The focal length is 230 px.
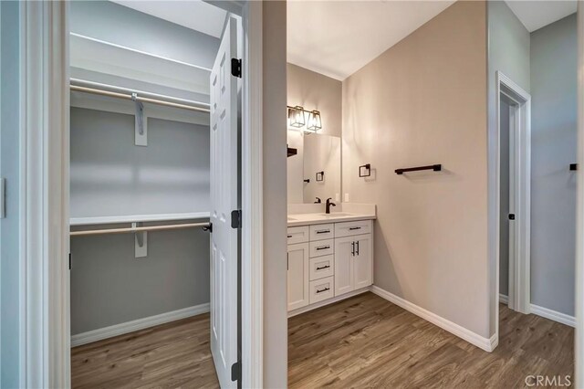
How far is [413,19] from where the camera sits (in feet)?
6.85

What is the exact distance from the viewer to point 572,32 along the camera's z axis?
6.54 feet

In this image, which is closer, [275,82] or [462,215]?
[275,82]

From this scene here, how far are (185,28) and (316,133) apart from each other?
67.5 inches

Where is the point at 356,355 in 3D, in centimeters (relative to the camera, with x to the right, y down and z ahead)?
(47, 117, 166)

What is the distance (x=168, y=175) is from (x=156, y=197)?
219mm

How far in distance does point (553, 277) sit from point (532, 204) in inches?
26.4

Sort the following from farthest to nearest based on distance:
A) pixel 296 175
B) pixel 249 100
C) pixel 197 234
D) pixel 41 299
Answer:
1. pixel 296 175
2. pixel 197 234
3. pixel 249 100
4. pixel 41 299

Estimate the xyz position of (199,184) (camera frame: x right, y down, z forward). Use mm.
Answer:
(-900, -93, 2219)

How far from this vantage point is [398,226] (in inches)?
94.7

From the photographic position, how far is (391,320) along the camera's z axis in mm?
2117

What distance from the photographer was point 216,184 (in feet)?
4.84

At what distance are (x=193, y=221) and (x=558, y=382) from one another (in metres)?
2.78

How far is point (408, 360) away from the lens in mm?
1615

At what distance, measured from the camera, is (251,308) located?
3.42 feet

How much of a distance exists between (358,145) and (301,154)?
0.73 m

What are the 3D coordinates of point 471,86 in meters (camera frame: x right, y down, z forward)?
(1.41, -0.85, 1.79)

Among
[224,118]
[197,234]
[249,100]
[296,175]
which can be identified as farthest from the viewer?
[296,175]

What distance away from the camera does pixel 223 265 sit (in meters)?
1.30

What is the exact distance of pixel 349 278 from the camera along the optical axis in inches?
97.5

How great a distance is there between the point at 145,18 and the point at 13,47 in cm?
175

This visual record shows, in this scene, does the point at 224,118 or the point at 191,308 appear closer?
the point at 224,118
